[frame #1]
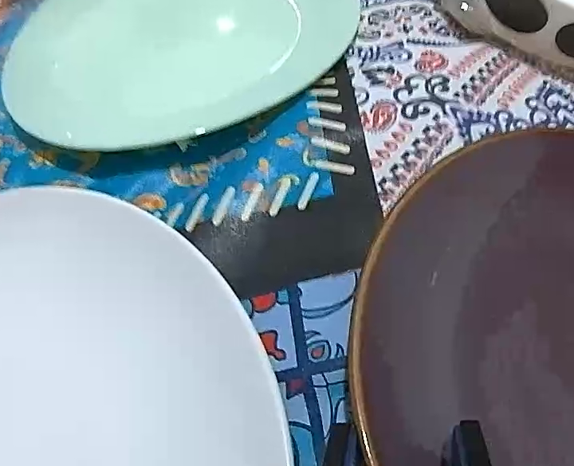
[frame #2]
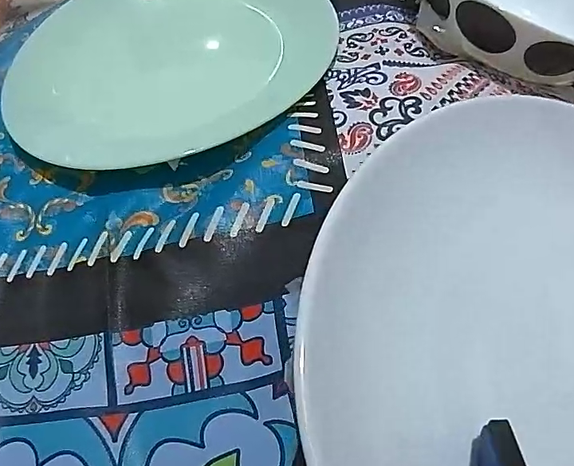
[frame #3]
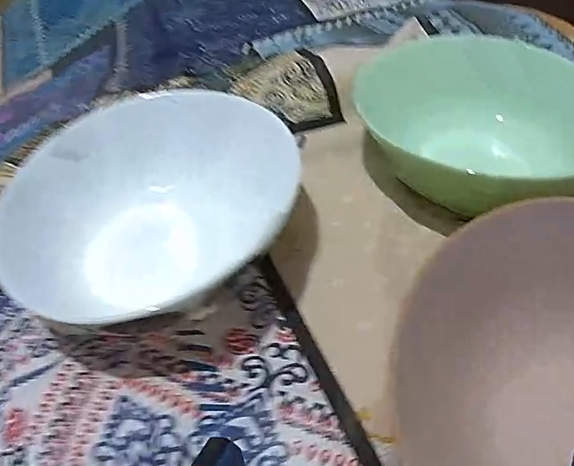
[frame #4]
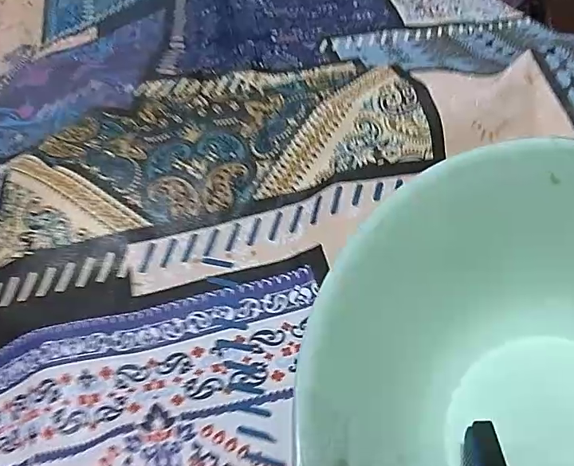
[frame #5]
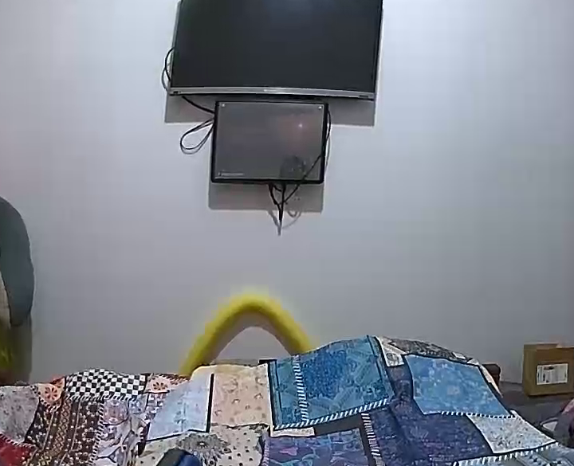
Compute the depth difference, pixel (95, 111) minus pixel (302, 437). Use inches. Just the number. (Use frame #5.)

33.0

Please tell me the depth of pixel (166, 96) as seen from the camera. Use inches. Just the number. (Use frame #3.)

9.8

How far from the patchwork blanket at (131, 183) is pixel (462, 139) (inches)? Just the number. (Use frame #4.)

6.4

